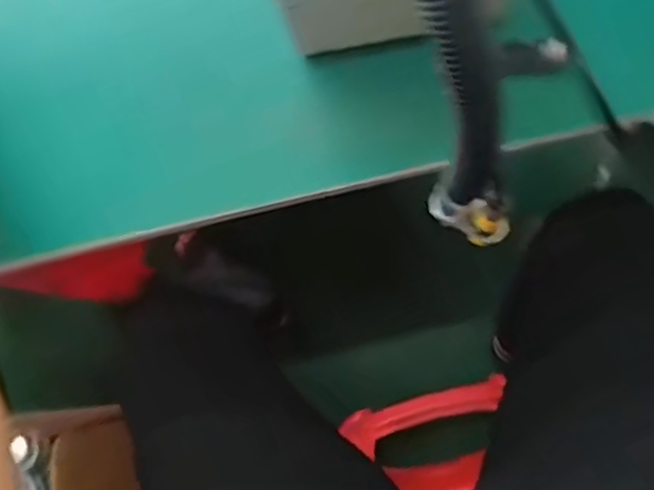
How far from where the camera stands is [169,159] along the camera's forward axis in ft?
2.052

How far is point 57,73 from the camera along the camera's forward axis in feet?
1.933

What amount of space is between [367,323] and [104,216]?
0.875 metres

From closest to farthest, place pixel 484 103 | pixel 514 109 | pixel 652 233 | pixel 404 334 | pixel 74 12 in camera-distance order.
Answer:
pixel 484 103 < pixel 514 109 < pixel 74 12 < pixel 652 233 < pixel 404 334

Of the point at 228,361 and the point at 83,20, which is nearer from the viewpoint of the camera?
the point at 83,20

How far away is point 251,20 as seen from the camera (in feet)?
1.969

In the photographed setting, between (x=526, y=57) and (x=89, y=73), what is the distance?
0.381 meters

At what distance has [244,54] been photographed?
610 millimetres

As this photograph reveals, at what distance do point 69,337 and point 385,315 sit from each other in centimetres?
60.6

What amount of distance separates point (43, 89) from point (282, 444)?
408 millimetres

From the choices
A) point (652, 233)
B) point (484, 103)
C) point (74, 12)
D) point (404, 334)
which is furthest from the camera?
point (404, 334)

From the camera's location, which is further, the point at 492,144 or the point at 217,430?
the point at 217,430

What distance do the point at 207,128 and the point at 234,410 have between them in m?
0.290

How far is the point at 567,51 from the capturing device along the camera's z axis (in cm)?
44.8

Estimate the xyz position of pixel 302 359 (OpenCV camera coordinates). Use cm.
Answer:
(-4.6, 24.0, 144.1)

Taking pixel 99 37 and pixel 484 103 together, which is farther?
pixel 99 37

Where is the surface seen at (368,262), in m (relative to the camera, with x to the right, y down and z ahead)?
(0.093, 0.031, 1.387)

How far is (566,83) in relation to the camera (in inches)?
18.10

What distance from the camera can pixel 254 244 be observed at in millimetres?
1384

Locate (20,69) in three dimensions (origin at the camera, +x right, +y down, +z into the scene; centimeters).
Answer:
(-25.8, -15.2, 57.8)

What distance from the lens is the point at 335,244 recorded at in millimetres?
1388

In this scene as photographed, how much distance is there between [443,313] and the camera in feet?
4.488

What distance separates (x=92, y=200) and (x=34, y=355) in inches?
28.73
